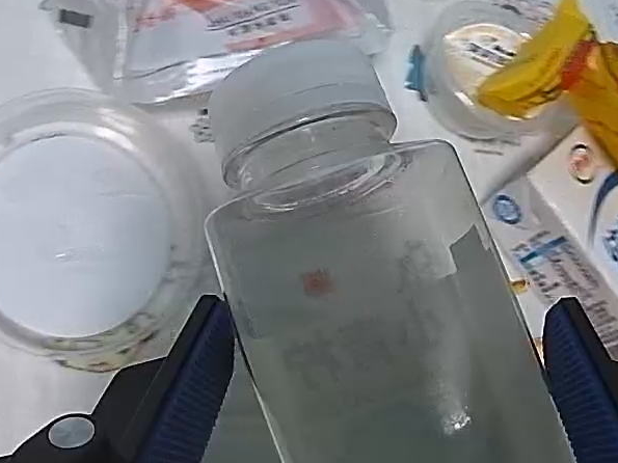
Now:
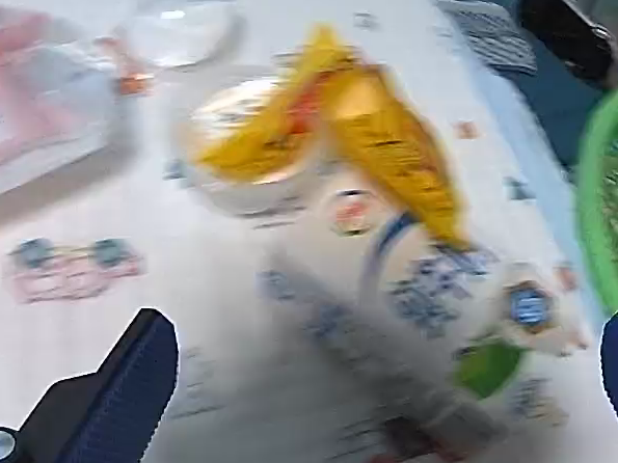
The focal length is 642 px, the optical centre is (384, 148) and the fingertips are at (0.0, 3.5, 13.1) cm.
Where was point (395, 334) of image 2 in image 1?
[605, 271]
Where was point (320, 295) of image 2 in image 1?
[549, 226]
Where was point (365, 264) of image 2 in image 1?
[592, 209]
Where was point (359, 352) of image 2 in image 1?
[560, 279]
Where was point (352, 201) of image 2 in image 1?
[581, 154]
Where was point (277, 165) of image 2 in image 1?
[530, 108]
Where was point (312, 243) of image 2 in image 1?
[555, 182]
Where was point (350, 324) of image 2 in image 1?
[560, 255]
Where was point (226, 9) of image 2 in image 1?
out of view
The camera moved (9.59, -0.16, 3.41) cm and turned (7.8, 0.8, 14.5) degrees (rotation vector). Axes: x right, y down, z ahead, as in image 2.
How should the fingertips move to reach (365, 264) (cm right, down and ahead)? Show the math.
In image 1: (592, 209)
Lens distortion: small
Without the rotation = (592, 209) rotated by (-7.8, -0.8, -14.5) degrees = (605, 243)
Shift in x = 605 - 365 = 240 px
Pixels from centre = 605 - 384 = 221 px
Depth = (focal length × move right - pixels from centre × move ahead) / shift = (642 × 9.59 - 221 × 3.41) / 240 = (6156.78 - 753.61) / 240 = 5403.17 / 240 = 22.5 cm
Right of the camera = (x - centre x) × depth / focal length = (365 - 384) × 22.5 / 642 = -0.7 cm
Down from the camera = (y - centre y) × depth / focal length = (264 - 148) × 22.5 / 642 = 4.1 cm
Offset = (right, down, depth) - fingertips = (-0.7, 4.1, 22.5) - (0.0, 3.5, 13.1) = (-0.7, 0.6, 9.4) cm
Would the fingertips close on that exact spot? no
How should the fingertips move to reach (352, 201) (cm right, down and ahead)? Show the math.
In image 1: (581, 154)
Lens distortion: small
Without the rotation = (581, 154) rotated by (-7.8, -0.8, -14.5) degrees = (579, 192)
Shift in x = 579 - 352 = 227 px
Pixels from centre = 579 - 384 = 195 px
Depth = (focal length × move right - pixels from centre × move ahead) / shift = (642 × 9.59 - 195 × 3.41) / 227 = (6156.78 - 664.95) / 227 = 5491.83 / 227 = 24.2 cm
Right of the camera = (x - centre x) × depth / focal length = (352 - 384) × 24.2 / 642 = -1.2 cm
Down from the camera = (y - centre y) × depth / focal length = (201 - 148) × 24.2 / 642 = 2.0 cm
Offset = (right, down, depth) - fingertips = (-1.2, 2.0, 24.2) - (0.0, 3.5, 13.1) = (-1.2, -1.5, 11.1) cm
Would the fingertips close on that exact spot? no
